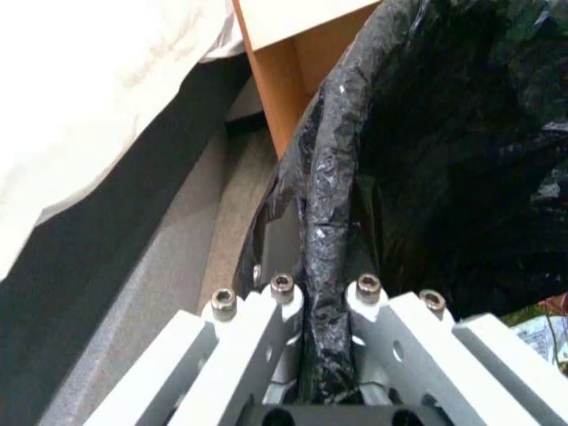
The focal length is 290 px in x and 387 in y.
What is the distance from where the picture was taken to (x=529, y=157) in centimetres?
18.3

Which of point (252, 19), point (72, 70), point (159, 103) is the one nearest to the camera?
point (72, 70)

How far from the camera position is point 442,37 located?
14.1 cm

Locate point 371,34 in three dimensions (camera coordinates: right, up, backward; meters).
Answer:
(0.036, 0.057, -0.120)

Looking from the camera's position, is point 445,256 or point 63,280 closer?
point 445,256

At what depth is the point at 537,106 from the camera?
0.546 ft

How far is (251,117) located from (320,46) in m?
0.313

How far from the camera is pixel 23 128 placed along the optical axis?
0.246 metres

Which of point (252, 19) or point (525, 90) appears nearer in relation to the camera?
point (525, 90)

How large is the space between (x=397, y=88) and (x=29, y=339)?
0.373m

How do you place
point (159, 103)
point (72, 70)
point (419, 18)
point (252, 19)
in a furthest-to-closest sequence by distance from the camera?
point (252, 19) → point (159, 103) → point (72, 70) → point (419, 18)

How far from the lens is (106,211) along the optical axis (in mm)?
363

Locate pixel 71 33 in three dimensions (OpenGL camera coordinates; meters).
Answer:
(-0.217, 0.137, -0.288)

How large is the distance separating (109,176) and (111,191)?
0.016 m

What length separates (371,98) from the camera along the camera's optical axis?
0.118m

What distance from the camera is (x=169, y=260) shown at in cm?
49.8

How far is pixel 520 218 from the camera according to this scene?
20.4cm

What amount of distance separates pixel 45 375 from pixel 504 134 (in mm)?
442

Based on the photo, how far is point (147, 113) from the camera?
38.4 centimetres

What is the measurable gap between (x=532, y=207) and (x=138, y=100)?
41.3cm

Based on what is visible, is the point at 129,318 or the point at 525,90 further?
the point at 129,318

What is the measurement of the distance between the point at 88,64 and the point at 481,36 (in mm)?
350

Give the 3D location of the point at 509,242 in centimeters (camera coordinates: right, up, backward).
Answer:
(16.7, -1.6, -21.4)
